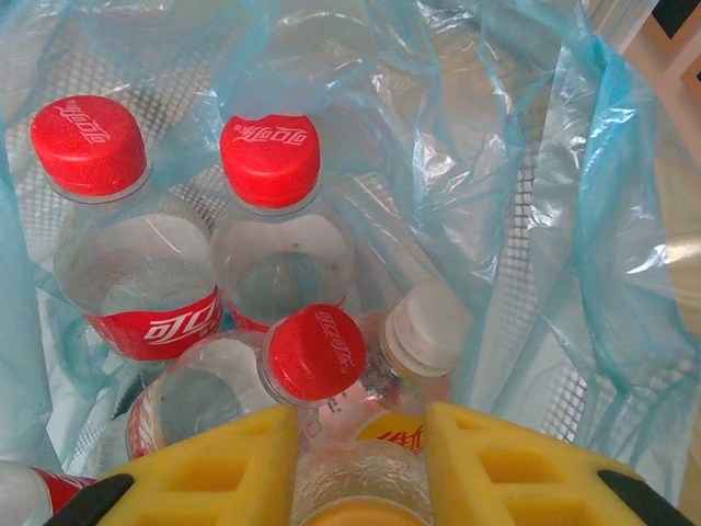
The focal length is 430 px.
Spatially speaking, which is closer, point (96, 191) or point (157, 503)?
point (157, 503)

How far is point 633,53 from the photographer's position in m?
0.390

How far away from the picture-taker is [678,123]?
0.355 metres

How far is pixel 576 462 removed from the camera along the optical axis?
2.56 inches

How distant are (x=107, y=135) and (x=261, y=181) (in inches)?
2.04

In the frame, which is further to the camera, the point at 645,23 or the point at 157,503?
the point at 645,23

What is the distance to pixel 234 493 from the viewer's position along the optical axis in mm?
59

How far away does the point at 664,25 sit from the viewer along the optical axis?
359 millimetres

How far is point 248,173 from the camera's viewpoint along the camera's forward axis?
0.125 m

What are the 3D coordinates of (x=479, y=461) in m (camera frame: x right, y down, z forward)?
(0.020, 0.030, 0.067)

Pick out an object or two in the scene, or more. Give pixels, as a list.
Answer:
- bottle [353,488]

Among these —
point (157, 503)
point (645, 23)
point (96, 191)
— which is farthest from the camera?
point (645, 23)

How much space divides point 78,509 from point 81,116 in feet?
0.391

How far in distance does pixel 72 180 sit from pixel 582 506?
0.489 ft

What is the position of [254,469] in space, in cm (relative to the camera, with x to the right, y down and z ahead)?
(-1.4, 3.1, 6.5)

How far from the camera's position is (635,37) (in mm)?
385

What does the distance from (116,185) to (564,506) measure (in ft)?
0.480

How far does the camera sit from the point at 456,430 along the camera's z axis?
76mm
